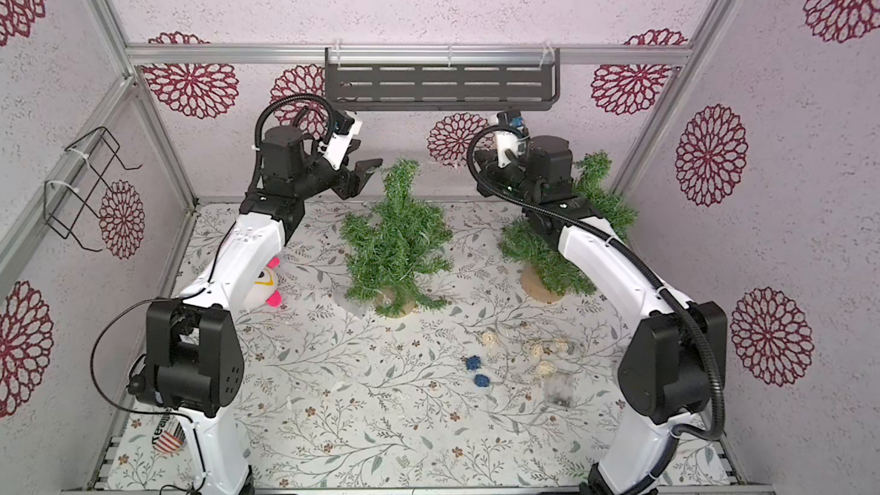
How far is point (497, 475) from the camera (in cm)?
80.4
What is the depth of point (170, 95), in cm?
103.9
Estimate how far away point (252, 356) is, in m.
0.95
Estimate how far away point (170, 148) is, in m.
1.13
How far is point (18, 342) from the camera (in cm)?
69.8
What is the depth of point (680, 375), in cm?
49.6
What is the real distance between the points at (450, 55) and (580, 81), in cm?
31.8
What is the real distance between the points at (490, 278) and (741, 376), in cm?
51.0
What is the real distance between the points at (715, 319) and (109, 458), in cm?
98.4
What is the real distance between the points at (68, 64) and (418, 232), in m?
0.69
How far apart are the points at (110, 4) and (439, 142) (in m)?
0.76
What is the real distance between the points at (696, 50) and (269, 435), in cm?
115.2
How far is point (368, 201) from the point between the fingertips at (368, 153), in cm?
9.7
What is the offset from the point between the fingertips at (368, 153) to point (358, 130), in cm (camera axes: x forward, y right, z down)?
-10.6, -1.3, -1.7
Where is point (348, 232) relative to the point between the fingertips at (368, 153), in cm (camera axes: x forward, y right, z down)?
1.1, -3.9, 14.7
